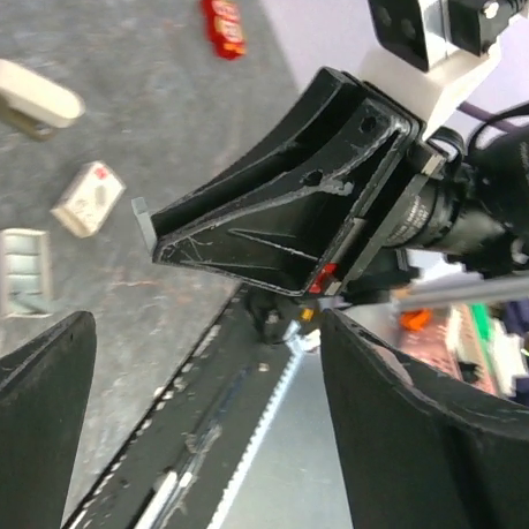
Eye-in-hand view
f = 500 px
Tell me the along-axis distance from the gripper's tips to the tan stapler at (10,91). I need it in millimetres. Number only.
203
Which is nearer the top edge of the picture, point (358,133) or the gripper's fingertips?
point (358,133)
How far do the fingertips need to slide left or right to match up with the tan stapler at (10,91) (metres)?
left 0.12
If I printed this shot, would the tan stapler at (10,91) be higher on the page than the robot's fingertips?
yes
